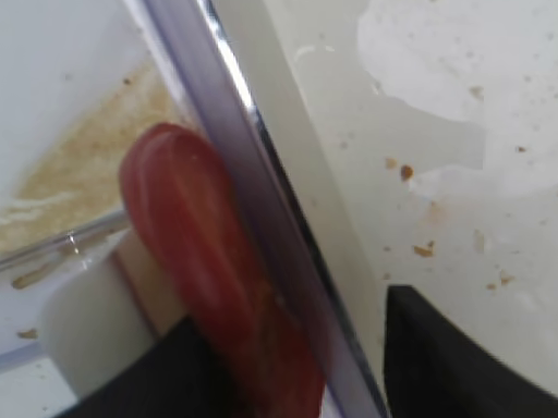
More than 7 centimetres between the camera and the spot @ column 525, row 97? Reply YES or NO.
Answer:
YES
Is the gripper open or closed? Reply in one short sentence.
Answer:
The gripper is open, with a gap between its two dark fingers.
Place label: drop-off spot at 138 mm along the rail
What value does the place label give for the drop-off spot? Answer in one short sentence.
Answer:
The label puts the drop-off spot at 138 mm along the rail.
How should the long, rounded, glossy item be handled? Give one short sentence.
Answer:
Grip it gently around its sides so it doesn't get squashed or slip.
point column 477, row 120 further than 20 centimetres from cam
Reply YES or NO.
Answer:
NO
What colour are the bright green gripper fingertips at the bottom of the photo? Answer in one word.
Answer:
Black
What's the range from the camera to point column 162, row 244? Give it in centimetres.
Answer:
11 centimetres
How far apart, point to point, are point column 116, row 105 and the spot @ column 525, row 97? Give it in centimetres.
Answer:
11 centimetres
